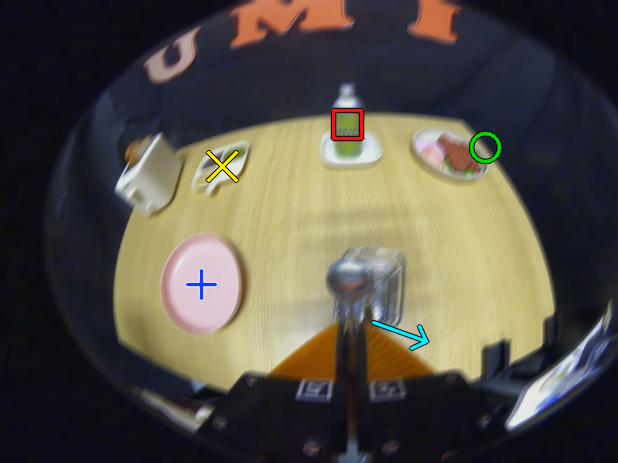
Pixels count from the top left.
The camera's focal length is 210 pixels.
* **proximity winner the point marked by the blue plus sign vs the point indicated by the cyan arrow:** the point indicated by the cyan arrow
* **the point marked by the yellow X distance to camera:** 20 inches
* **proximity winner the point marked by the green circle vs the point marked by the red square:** the point marked by the red square
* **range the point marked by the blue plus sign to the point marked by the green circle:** 44 inches
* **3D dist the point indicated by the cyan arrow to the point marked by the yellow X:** 24 inches
